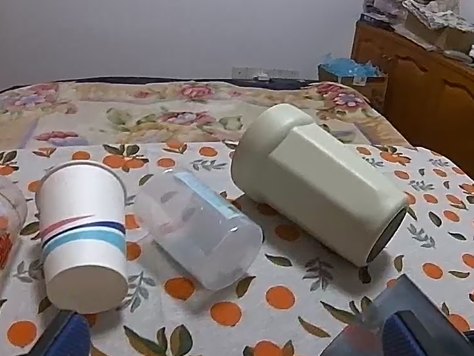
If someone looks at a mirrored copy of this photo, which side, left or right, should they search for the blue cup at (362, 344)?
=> left
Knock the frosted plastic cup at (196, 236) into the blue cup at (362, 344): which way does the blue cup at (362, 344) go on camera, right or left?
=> right
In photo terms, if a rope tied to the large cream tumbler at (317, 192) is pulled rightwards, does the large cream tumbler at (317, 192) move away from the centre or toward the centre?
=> away from the centre
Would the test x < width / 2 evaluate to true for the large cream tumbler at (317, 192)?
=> no
